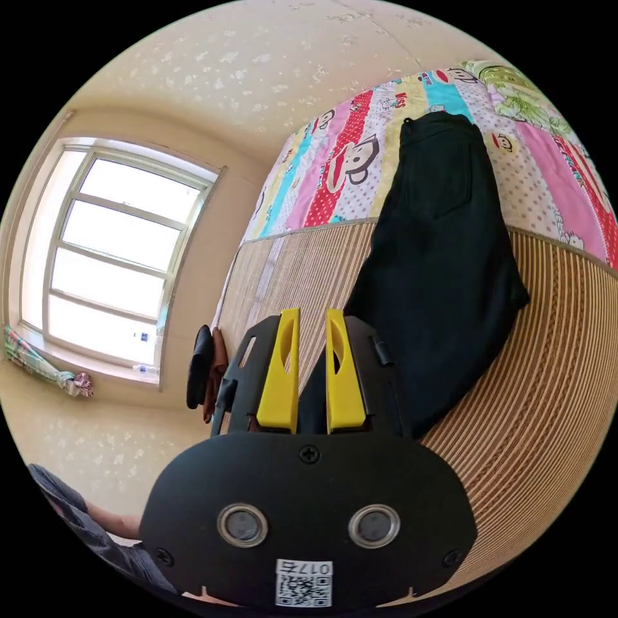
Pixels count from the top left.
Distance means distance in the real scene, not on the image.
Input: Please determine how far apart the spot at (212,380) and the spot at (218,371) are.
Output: roughly 0.071 metres
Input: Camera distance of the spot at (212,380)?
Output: roughly 0.716 metres
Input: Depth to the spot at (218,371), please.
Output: roughly 0.702 metres
